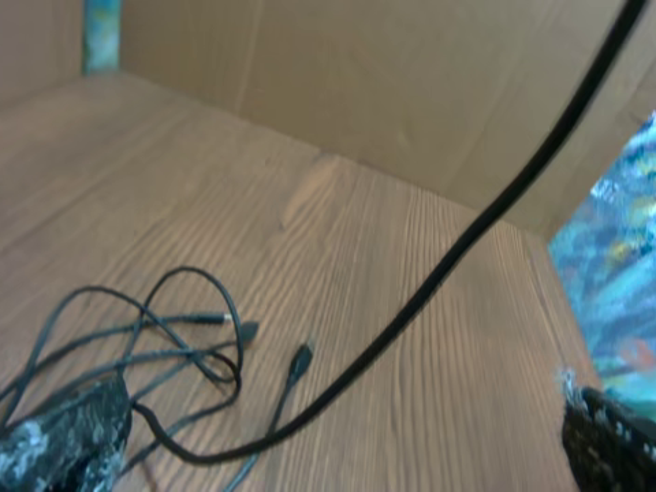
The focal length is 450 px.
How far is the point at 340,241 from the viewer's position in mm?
574

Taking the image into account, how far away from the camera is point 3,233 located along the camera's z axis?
42.0cm

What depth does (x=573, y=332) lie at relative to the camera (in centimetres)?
57.6

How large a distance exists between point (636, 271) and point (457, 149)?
0.418m

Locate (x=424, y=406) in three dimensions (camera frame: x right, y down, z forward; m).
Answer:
(0.091, 0.150, 0.410)

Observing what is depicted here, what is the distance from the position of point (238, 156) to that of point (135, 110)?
0.168m

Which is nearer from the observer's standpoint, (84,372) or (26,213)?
(84,372)

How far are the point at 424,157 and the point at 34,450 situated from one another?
2.369 feet

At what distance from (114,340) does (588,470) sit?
1.194 feet

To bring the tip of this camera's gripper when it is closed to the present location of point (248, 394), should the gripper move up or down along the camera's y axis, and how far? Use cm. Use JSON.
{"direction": "down", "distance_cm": 8.7}

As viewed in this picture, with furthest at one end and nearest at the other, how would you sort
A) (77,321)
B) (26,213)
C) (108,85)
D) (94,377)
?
(108,85) → (26,213) → (77,321) → (94,377)

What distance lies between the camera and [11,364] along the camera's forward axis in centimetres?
33.1

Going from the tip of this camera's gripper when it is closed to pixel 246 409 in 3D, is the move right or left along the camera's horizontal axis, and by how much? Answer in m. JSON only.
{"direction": "left", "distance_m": 0.069}

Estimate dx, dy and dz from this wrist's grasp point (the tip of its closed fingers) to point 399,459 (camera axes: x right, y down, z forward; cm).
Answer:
(5.5, 14.2, 26.6)

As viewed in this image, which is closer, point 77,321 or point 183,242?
point 77,321

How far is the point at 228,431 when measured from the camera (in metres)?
0.338

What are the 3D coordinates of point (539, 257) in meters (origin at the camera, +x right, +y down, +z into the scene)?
(0.349, 0.019, 0.712)

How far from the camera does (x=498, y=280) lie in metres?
0.617

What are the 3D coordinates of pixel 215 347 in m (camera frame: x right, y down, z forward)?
(-0.097, 0.088, 0.392)

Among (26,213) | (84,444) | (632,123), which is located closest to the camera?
(84,444)

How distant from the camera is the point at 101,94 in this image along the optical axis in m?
0.673

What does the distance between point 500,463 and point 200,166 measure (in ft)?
1.624

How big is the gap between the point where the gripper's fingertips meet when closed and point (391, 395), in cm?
33.5

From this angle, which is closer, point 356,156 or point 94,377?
point 94,377

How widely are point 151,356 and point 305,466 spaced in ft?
0.495

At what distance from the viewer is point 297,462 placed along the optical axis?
1.098 feet

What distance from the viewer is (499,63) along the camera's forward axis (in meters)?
0.633
